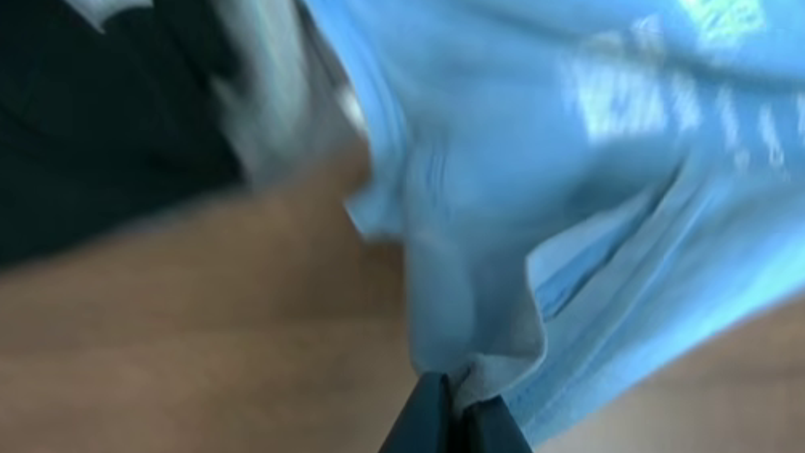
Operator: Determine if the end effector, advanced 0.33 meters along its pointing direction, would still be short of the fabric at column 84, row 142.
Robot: No
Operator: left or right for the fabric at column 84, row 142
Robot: Left.
